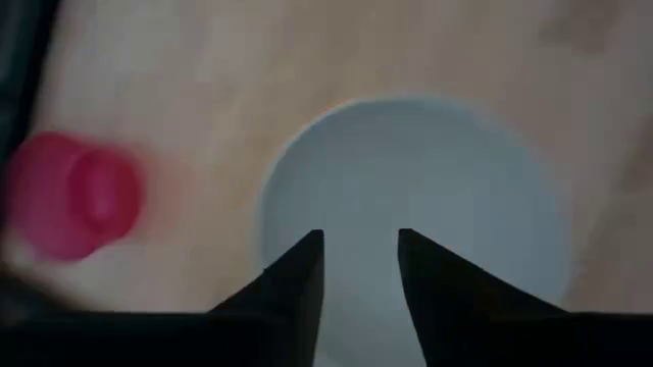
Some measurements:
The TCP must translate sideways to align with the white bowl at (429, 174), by 6.3 cm to the right.
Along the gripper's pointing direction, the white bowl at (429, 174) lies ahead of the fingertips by 13.6 cm.
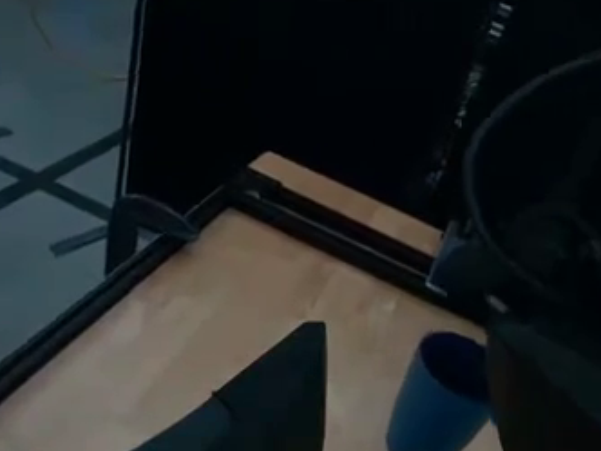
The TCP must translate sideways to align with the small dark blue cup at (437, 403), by 5.4 cm to the right.
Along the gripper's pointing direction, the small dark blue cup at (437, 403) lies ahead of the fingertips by 27.9 cm.
